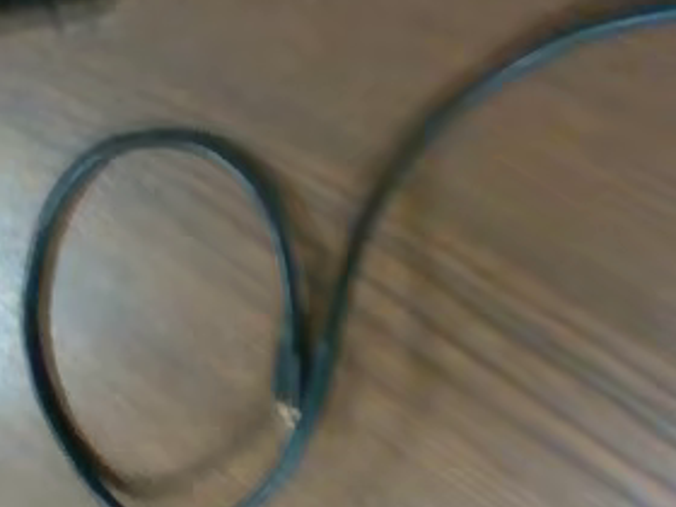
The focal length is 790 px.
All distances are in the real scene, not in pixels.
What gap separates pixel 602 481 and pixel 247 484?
109 mm

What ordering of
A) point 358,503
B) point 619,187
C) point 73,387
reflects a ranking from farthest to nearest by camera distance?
1. point 73,387
2. point 358,503
3. point 619,187

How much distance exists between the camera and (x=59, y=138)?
27.4 centimetres

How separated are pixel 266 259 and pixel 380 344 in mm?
45

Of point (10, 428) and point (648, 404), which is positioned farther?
point (10, 428)

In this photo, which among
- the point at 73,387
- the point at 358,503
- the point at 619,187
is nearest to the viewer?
the point at 619,187

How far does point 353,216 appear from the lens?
0.813ft

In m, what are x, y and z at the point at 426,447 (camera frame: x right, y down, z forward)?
(0.026, 0.060, 0.247)

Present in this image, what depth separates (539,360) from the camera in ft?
0.777

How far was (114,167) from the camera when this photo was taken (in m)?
0.268

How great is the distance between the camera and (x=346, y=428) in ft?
0.830

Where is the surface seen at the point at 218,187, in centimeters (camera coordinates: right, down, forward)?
(-4.0, -2.2, 25.9)

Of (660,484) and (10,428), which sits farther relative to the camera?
(10,428)

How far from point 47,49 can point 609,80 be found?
0.183 metres

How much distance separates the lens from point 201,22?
256 mm

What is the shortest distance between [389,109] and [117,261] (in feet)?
0.352

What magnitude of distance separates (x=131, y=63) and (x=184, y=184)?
46 millimetres

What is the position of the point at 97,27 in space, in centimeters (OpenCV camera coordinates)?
(-8.4, -7.9, 26.6)

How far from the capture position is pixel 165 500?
0.273 m

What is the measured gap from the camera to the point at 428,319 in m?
0.244

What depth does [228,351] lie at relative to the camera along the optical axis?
26.2cm

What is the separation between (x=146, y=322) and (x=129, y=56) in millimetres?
92
